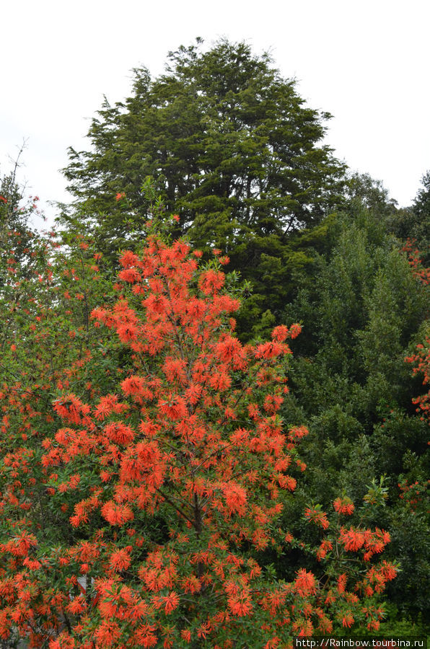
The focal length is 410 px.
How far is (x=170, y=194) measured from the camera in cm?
1642

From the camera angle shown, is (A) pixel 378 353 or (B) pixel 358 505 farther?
(A) pixel 378 353

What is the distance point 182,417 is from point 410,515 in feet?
16.2

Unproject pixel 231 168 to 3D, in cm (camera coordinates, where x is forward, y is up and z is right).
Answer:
(1438, 547, 59)

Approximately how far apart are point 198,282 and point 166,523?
3.13m

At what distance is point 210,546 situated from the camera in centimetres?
429

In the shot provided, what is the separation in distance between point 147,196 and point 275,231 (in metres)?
10.1

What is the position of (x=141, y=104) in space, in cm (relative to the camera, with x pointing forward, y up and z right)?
(1683, 904, -303)

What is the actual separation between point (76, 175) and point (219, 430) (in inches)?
619

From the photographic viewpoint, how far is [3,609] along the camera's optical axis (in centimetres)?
499

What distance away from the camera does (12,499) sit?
18.0 feet

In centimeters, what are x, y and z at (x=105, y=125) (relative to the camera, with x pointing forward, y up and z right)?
(1736, 844, -462)

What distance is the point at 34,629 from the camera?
5227mm

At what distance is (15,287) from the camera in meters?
8.22

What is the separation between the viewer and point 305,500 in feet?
25.9

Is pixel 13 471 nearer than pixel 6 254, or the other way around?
pixel 13 471

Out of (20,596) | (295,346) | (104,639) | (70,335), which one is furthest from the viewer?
(295,346)

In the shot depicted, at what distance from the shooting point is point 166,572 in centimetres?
362

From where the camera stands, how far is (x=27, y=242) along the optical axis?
18.7m

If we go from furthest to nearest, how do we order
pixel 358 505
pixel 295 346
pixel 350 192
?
1. pixel 350 192
2. pixel 295 346
3. pixel 358 505

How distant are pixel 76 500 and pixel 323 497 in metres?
4.77

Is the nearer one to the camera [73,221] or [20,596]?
[20,596]

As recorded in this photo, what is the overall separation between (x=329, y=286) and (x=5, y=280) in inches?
355
